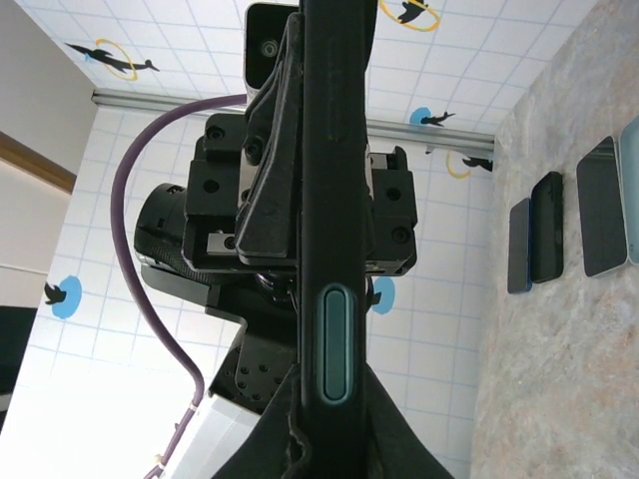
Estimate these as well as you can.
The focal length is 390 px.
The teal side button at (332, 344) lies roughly 39 millimetres from the fingertips.
